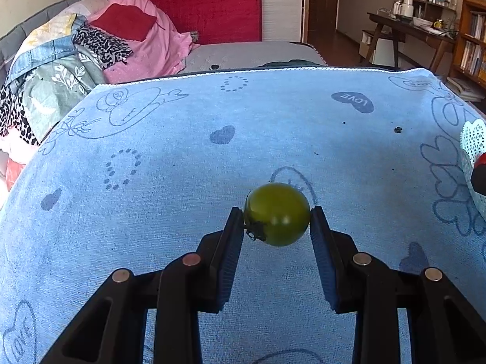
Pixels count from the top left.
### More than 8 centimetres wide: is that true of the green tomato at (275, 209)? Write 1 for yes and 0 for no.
0

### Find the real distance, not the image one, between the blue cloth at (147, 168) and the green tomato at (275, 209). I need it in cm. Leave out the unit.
18.8

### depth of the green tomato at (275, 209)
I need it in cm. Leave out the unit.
11.4

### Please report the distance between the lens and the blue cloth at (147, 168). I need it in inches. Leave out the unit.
9.3

